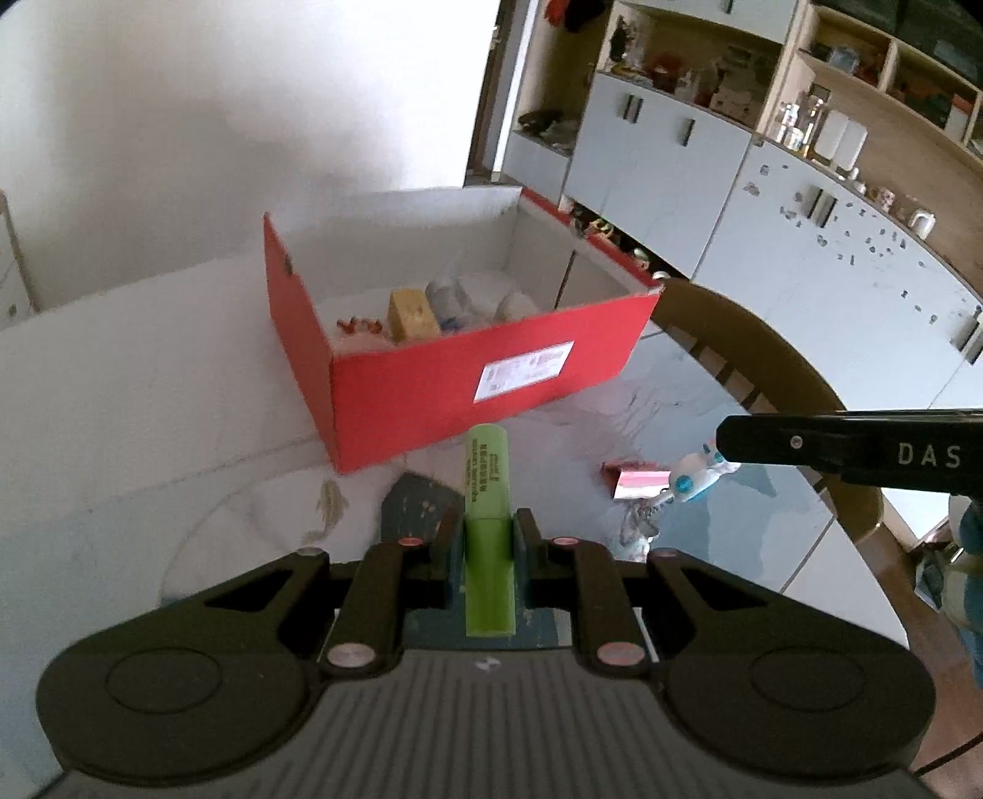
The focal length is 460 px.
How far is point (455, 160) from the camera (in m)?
1.23
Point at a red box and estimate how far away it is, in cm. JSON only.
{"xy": [376, 406], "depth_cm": 27.1}
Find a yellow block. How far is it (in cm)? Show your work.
Position in the image: (411, 317)
Edge pixels: (388, 318), (432, 311)
Apparent size = sqrt((432 - 388)^2 + (318 - 311)^2) = 45 px
Physical size ≈ 4.1 cm
Depth = focal length * physical size / apparent size = 460 * 4.1 / 45 = 41.9 cm
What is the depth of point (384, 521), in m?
0.29
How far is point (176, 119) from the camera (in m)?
0.71
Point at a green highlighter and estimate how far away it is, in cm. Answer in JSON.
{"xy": [489, 575], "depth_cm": 13.3}
